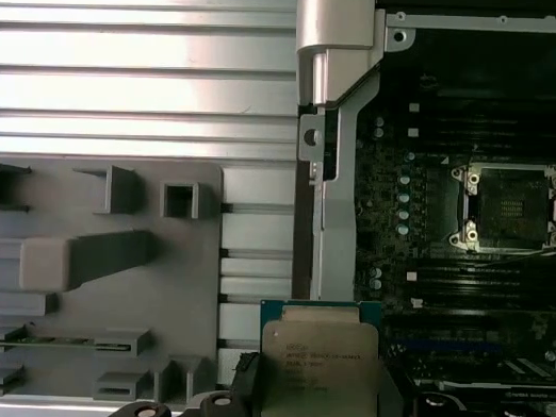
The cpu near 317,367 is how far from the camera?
It's about 6.1 inches away.
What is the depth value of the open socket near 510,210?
I'd say 13.4 inches.
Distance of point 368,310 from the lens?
Roughly 6.3 inches.
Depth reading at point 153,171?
14.8 inches or so.
